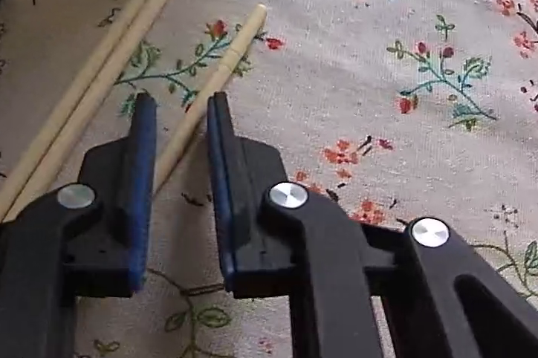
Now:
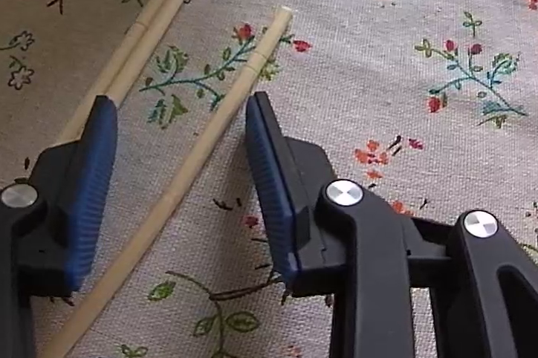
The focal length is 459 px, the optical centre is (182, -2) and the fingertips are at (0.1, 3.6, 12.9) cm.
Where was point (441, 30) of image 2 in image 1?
[413, 32]
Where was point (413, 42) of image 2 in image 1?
[385, 43]
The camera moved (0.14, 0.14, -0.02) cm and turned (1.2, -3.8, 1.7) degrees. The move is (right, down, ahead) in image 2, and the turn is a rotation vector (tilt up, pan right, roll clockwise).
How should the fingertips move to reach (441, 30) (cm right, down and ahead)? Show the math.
Match in image 1: (413, 32)
Lens distortion: too large to triangulate
Depth by eye ≈ 13.6 cm
Right of the camera ≈ 8.7 cm
Down from the camera ≈ 1.1 cm
From the fingertips = (right, down, depth) − fingertips = (8.7, 1.1, 13.6) − (0.1, 3.6, 12.9) = (8.6, -2.5, 0.7) cm
If I closed now, would that point be between the fingertips? no
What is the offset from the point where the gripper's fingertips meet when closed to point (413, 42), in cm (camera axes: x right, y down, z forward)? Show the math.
Match in image 1: (385, 43)
Lens distortion: too large to triangulate
Depth by eye ≈ 13.5 cm
Right of the camera ≈ 7.5 cm
Down from the camera ≈ 1.4 cm
From the fingertips = (right, down, depth) − fingertips = (7.5, 1.4, 13.5) − (0.1, 3.6, 12.9) = (7.4, -2.2, 0.6) cm
If I closed now, would that point be between the fingertips? no
